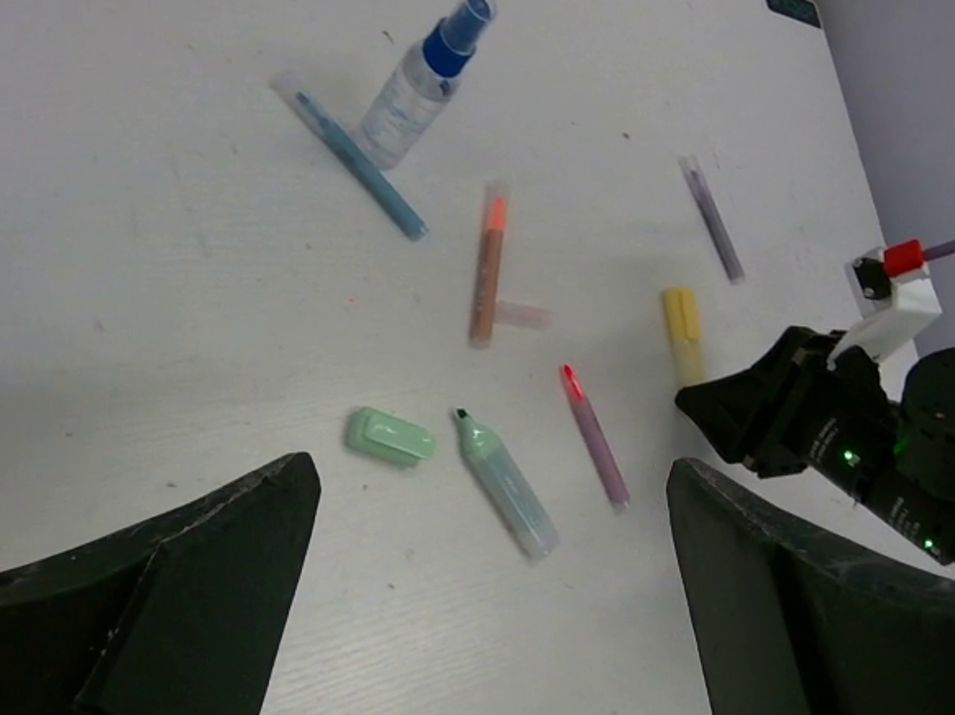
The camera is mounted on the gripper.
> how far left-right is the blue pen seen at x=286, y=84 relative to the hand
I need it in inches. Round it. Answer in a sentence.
The lateral shift required before the jaws line up with the blue pen seen at x=286, y=84 is 5 in left.
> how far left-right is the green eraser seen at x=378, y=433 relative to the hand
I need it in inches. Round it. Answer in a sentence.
The lateral shift required before the jaws line up with the green eraser seen at x=378, y=433 is 3 in left.
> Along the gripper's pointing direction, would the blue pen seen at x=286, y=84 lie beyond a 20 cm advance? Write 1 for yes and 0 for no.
1
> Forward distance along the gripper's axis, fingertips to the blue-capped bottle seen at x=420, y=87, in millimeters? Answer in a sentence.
Along the tool axis, the blue-capped bottle seen at x=420, y=87 sits beyond the tool tip by 247 mm.
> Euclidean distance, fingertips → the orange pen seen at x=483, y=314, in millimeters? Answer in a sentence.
The separation between the fingertips and the orange pen seen at x=483, y=314 measures 266 mm.
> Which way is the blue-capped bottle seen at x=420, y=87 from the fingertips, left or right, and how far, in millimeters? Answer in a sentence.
The lateral offset of the blue-capped bottle seen at x=420, y=87 from the gripper fingertips is 43 mm left.
